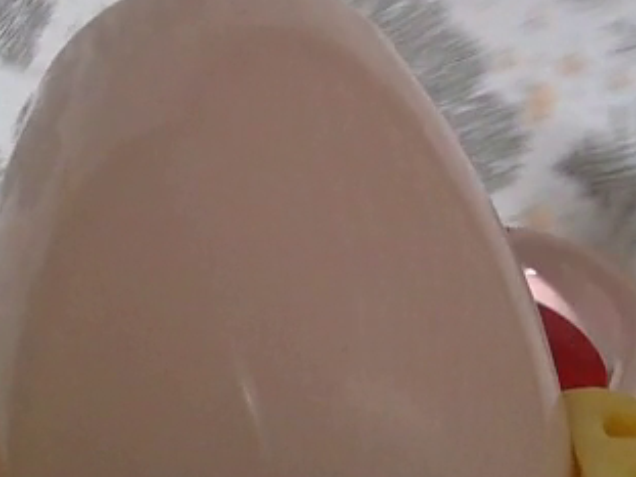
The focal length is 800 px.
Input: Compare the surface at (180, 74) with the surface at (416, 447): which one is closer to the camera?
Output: the surface at (416, 447)
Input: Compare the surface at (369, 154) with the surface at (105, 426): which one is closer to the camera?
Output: the surface at (105, 426)
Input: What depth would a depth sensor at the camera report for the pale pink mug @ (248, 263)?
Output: approximately 0.076 m
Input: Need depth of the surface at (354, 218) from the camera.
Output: approximately 0.082 m
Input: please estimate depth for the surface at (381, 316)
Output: approximately 0.077 m
